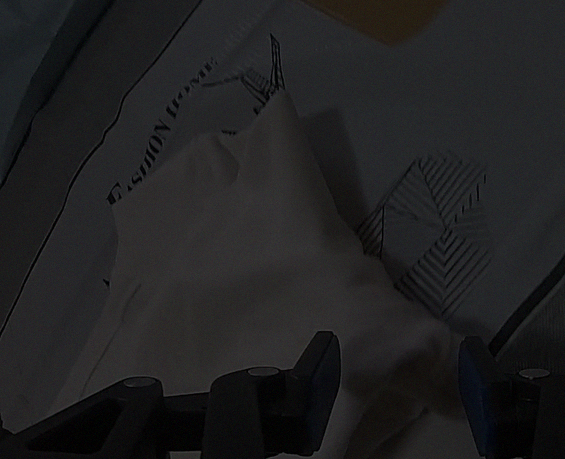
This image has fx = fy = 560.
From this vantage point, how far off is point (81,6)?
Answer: Its depth is about 19.1 in.
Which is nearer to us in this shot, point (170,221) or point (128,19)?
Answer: Pretty sure it's point (170,221).
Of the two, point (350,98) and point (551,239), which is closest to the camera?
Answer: Point (551,239) is nearer the lens.
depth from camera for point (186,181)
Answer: It's 12.2 in away.
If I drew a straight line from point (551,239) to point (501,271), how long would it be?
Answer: They're about 0.9 in apart.
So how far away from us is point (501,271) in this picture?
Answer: 7.7 in, roughly.
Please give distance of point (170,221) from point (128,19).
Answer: I'd say 9.6 in.
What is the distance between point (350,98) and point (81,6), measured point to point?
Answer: 13.6 in or so.
